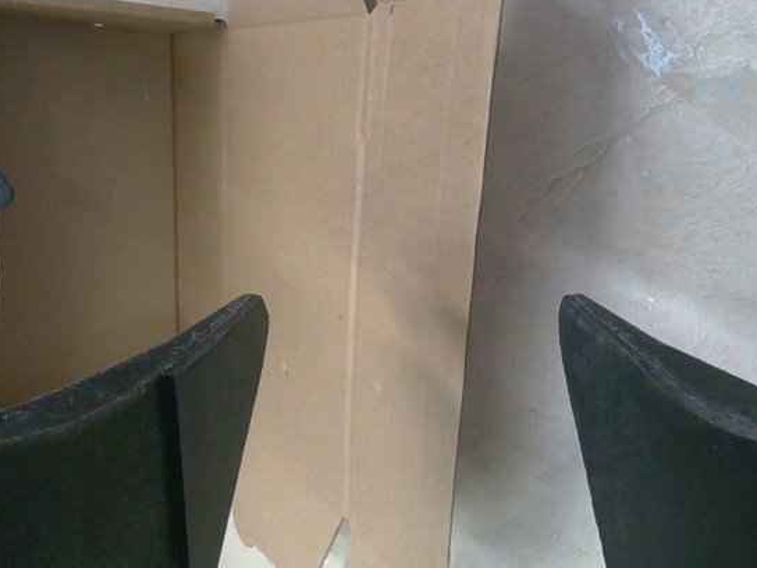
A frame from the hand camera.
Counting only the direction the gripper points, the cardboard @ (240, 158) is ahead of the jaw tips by 0.102 meters.
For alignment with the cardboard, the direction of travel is left.
